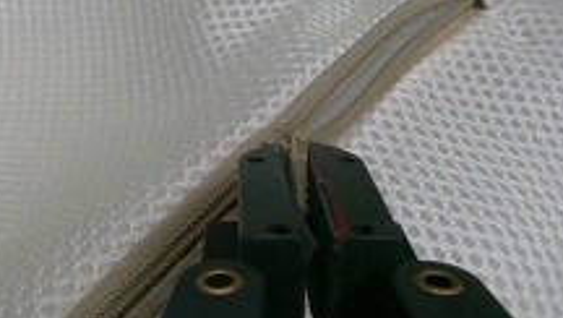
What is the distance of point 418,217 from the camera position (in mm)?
137

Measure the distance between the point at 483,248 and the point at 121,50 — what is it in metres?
0.155

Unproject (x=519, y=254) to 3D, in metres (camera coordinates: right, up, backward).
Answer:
(0.056, -0.023, -0.139)

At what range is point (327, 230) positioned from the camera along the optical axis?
0.084 meters

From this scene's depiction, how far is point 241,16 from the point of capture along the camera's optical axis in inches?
8.32

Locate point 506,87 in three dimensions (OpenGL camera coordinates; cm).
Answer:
(6.4, 2.1, -16.7)

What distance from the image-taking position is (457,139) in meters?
0.152

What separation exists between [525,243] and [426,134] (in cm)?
3.5

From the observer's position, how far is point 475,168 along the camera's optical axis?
0.149 meters

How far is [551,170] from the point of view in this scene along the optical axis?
0.157 meters

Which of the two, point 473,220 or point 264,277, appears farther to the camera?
point 473,220

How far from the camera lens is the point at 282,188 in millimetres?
92

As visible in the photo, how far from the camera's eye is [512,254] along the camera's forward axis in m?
0.138

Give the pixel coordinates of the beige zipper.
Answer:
(366, 66)

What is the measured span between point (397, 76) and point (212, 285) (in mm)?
106
